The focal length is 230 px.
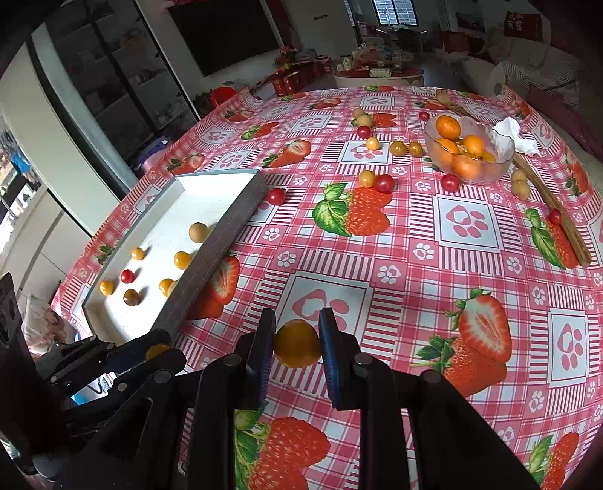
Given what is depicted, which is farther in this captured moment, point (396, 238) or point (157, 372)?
point (396, 238)

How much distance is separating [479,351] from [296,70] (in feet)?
11.78

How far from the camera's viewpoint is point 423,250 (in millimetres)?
182

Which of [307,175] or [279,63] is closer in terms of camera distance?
[307,175]

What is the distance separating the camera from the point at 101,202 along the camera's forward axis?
94.2 cm

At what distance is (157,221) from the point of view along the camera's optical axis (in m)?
0.35

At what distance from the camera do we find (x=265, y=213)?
273 millimetres

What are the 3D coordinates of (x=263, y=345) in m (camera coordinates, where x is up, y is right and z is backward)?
(-0.036, -0.013, -0.089)

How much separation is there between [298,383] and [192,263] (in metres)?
0.14

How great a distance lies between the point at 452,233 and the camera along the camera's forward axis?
18.2cm

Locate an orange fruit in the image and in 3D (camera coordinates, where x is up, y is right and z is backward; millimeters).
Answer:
(297, 344), at (-42, 1, -106)

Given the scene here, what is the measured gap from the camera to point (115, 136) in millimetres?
1129

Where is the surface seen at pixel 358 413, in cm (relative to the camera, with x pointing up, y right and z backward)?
(-10.6, 4.3, -12.8)

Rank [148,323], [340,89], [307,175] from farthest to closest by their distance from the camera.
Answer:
[340,89] → [307,175] → [148,323]

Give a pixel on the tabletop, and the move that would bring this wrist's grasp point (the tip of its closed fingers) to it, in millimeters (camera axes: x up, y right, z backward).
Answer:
(415, 241), offset (51, 107, -61)

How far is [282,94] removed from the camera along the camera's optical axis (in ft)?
8.29

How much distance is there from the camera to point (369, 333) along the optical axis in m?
0.16

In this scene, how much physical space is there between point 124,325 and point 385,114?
0.55 meters

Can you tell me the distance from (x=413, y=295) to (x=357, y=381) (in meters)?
0.12
